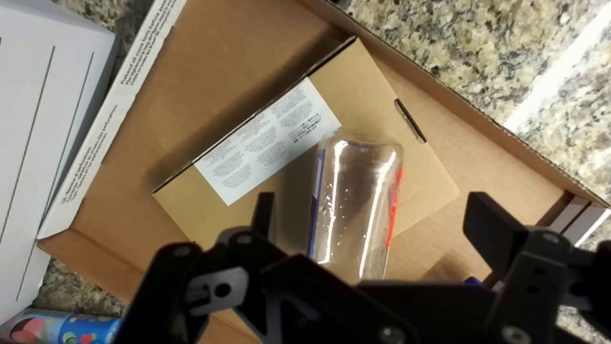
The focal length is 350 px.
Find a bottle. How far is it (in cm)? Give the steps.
Pixel: (359, 170)
Endpoints: (313, 201), (394, 215)
Size in the image = sqrt((394 - 313)^2 + (215 - 201)^2) = 82 px
True size: about 6.2 cm
Distance from the camera = focal length * true size / size in the image = 350 * 6.2 / 82 = 26.5 cm
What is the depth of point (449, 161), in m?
0.325
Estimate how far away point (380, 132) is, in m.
0.297
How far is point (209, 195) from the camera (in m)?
0.320
